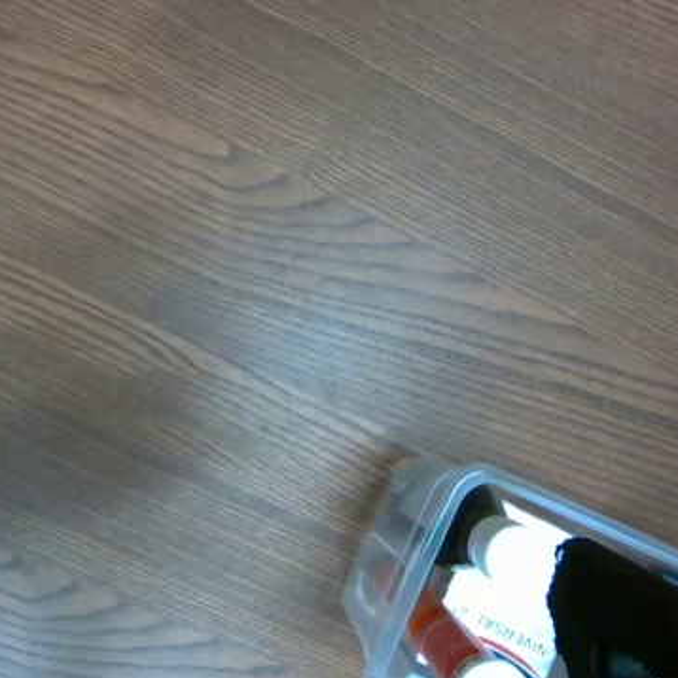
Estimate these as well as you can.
Query: how much further forward from fingertips to the container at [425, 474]
(1) 0.25 metres
(2) 0.42 metres
Result: 1
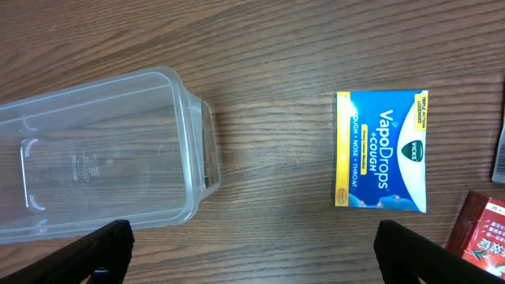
Query: how much further forward from fingertips to the container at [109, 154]
(1) 0.23 metres
(2) 0.36 metres
(3) 0.15 metres
Result: 1
